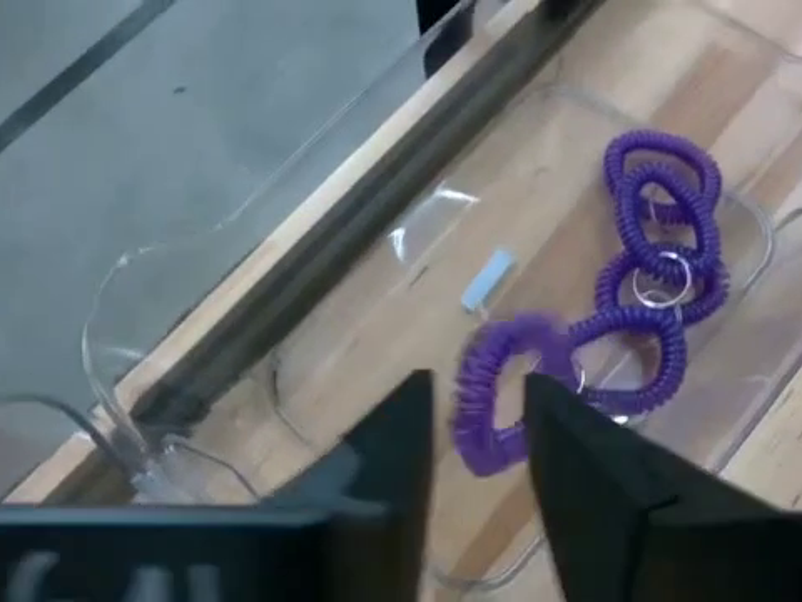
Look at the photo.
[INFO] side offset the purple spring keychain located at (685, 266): right: 9.8 cm
